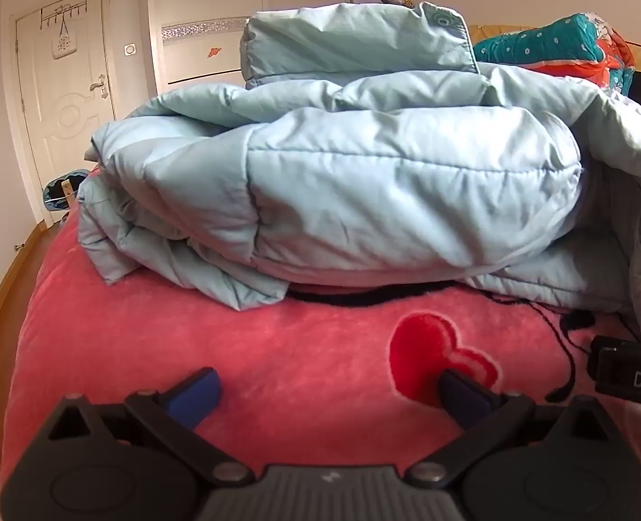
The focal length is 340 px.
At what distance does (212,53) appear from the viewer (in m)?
1.809

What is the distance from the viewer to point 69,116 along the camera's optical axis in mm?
1749

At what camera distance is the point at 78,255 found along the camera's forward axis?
0.251 metres

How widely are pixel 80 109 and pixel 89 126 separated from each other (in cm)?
15.8

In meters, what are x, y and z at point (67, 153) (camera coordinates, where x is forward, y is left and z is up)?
(1.849, 1.826, 0.835)

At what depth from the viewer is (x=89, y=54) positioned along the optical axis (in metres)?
1.635

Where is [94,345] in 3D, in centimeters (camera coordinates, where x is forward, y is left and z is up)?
(15.6, 12.9, -4.4)

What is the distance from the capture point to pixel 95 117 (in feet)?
6.132

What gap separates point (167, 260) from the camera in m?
0.179

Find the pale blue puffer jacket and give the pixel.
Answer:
(355, 194)

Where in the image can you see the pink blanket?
(196,338)

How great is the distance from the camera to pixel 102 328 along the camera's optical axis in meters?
0.168

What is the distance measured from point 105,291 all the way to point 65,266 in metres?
0.093

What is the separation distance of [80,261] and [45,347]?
0.352ft

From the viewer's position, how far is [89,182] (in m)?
0.155

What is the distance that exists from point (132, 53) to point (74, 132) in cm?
69.3
